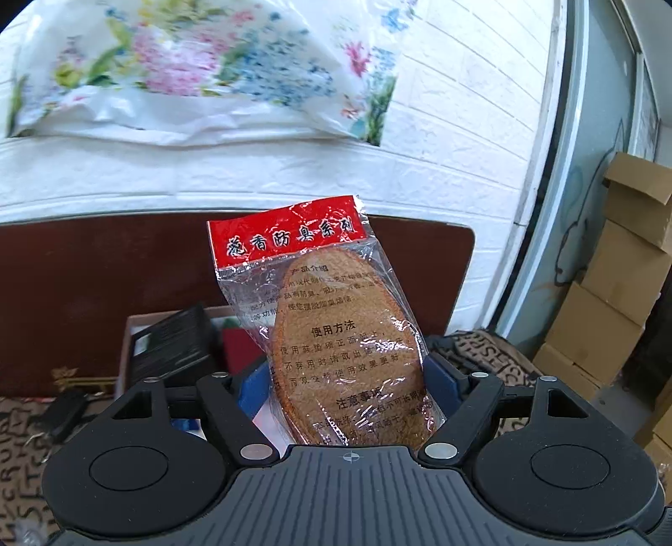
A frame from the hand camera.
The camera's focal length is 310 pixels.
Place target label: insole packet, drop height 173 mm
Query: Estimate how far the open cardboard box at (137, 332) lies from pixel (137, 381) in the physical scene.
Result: 8.2 centimeters
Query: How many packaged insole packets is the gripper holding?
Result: One
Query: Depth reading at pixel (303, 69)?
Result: 26.2 centimeters
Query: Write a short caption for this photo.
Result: A gripper holds up a packaged brown insole in front of a white brick-patterned wall.
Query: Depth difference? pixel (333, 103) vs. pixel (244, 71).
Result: 4.3 centimeters
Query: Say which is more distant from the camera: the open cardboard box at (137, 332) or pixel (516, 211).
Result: Pixel (516, 211)
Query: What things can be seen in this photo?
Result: A black and grey gripper, a packaged insole with a red header, cardboard boxes, a floral covering, a dark reddish-brown board, a patterned cloth and a white wall are in view.
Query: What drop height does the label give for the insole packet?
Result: 173 mm
